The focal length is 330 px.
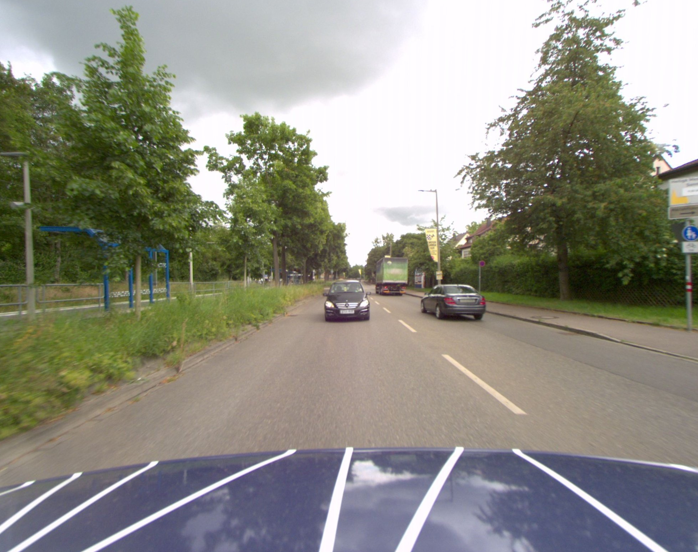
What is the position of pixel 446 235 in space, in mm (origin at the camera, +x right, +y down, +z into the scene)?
(11906, -4854, 39771)

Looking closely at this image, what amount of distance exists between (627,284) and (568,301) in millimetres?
4220

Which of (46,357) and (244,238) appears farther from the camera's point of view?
(244,238)

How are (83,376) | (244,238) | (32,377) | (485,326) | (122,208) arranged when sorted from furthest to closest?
(244,238) → (485,326) → (122,208) → (83,376) → (32,377)

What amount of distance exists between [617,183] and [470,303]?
708 cm

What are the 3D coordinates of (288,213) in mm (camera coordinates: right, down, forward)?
(-5405, -5607, 29406)

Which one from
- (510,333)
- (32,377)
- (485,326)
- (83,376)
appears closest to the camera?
(32,377)

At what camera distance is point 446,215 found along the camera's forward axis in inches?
1634

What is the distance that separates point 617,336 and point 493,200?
30.4 ft

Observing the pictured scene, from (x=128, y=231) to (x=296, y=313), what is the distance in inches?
378

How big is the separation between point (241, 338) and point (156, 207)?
3.86 metres

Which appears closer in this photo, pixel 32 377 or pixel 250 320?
pixel 32 377

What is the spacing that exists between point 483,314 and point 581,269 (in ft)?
36.6

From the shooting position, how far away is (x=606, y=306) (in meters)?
15.2

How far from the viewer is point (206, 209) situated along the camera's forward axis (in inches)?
315

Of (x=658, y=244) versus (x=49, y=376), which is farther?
(x=658, y=244)

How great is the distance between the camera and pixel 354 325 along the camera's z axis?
1192 centimetres

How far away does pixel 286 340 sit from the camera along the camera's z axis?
9368mm

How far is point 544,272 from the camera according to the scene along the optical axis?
20.9m

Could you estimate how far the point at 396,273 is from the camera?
32.6 m

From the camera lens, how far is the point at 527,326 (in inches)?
461

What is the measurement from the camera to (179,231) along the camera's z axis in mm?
7497

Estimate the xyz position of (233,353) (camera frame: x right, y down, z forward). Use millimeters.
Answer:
(-2815, 1890, 7919)
